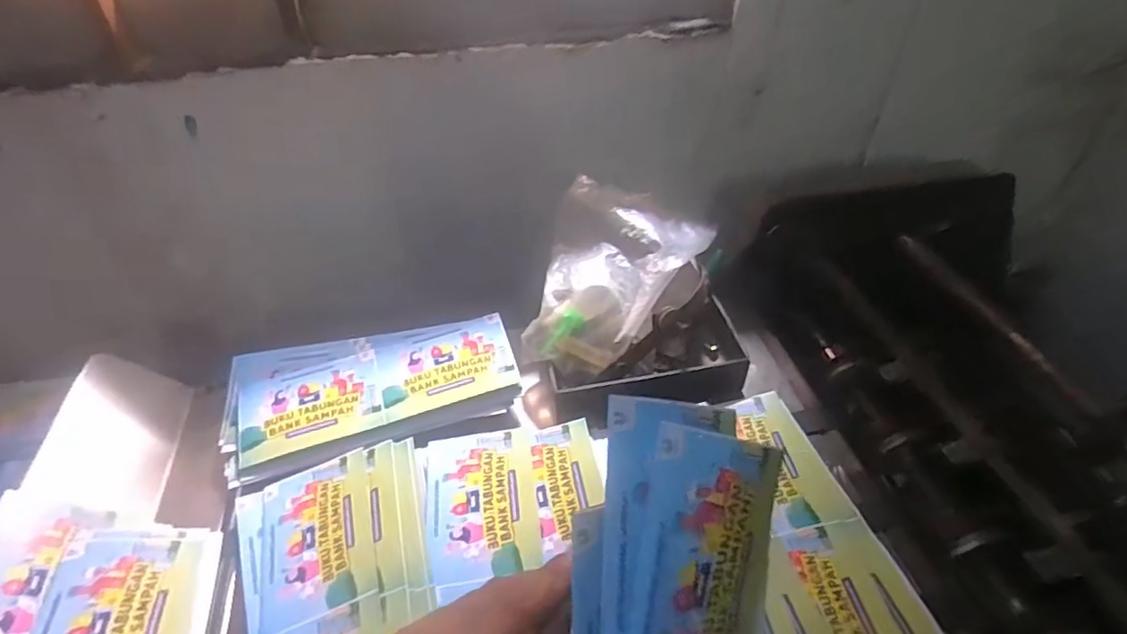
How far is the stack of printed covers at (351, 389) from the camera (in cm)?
66.5
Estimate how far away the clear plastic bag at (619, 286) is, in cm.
71.7
